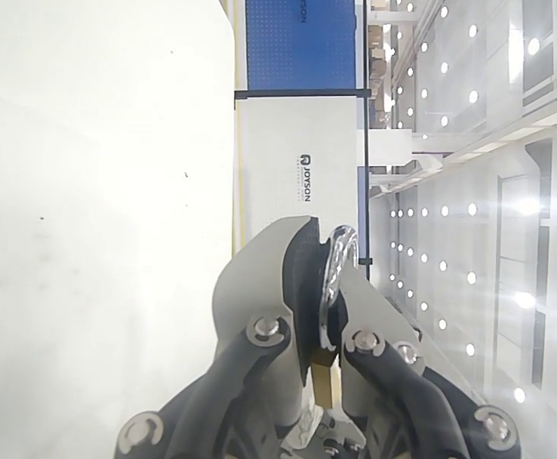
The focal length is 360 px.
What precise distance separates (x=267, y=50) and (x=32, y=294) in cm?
301.3

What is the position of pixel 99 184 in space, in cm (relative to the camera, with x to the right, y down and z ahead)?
(-13.2, -3.3, 28.8)

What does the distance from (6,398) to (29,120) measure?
0.501 feet

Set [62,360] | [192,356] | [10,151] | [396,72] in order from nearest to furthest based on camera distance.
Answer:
1. [10,151]
2. [62,360]
3. [192,356]
4. [396,72]

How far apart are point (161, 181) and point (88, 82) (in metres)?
0.13

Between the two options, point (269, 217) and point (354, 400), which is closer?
point (354, 400)

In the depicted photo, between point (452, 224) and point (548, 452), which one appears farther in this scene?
point (452, 224)

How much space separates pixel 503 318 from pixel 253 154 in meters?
4.48

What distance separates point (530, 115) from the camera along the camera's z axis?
4.05 m

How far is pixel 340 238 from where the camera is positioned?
0.12 meters

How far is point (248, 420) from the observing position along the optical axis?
80mm

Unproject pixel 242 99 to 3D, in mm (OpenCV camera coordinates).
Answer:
(-273, -1008, 2925)

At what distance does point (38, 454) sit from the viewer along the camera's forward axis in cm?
21.8

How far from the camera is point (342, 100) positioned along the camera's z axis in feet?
9.16

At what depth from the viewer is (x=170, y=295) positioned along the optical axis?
41.5 cm

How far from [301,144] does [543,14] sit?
11.809 feet

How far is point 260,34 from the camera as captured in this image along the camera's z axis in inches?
113.61

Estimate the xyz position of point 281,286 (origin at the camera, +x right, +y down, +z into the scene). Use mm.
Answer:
(1, 16, 103)

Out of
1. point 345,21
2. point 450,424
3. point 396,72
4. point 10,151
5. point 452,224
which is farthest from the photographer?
point 396,72

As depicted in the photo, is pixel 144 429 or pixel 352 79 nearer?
pixel 144 429

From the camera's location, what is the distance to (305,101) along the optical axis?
9.318 ft

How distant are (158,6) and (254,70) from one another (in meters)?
2.73

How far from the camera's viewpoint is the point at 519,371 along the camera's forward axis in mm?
4529
